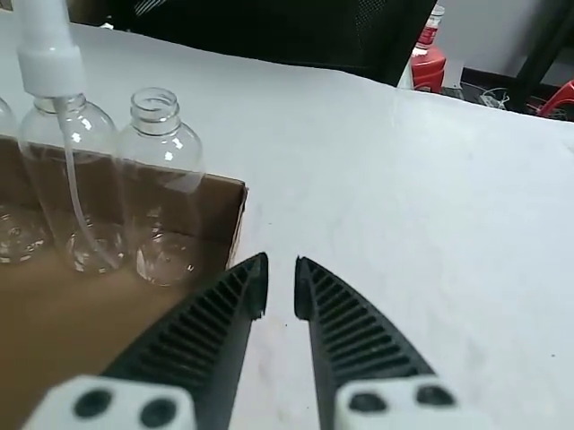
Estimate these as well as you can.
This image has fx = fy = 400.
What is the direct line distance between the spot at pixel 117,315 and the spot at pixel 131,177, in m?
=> Approx. 0.092 metres.
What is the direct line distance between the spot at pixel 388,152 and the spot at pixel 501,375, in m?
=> Approx. 0.227 metres.
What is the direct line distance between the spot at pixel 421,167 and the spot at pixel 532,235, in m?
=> Approx. 0.111 metres.
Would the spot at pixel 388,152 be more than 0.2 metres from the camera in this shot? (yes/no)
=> Yes.
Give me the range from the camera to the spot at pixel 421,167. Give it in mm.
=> Approx. 392 millimetres.
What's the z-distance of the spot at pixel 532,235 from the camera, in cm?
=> Approx. 34.5 centimetres.
